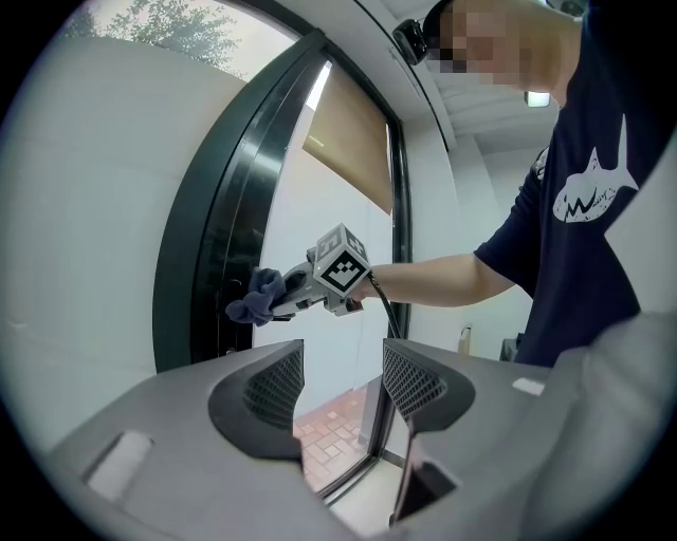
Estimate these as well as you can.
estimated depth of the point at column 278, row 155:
34.8 centimetres
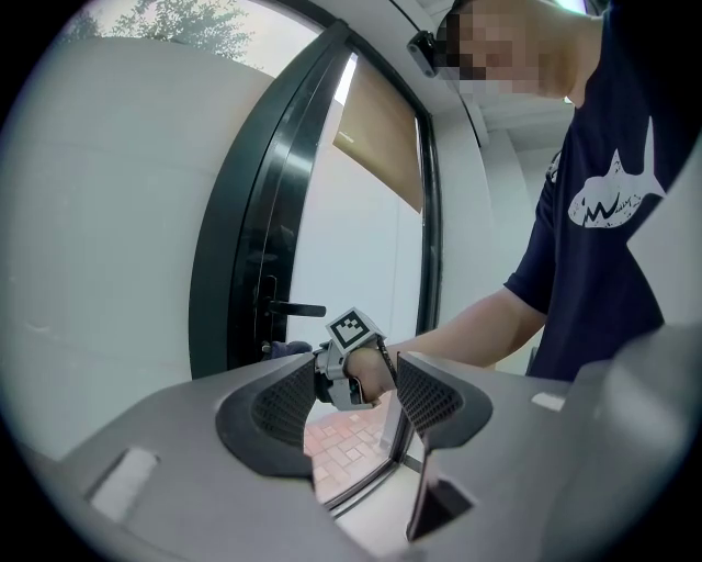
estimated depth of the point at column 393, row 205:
63.7 centimetres
